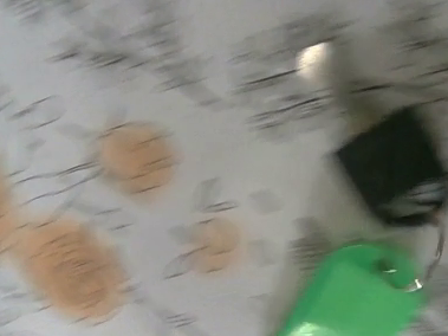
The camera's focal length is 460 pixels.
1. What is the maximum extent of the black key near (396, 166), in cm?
2.3cm
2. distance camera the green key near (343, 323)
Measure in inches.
4.0in
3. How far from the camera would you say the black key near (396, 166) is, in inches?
3.5in
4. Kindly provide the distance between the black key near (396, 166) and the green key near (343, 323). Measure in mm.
36mm
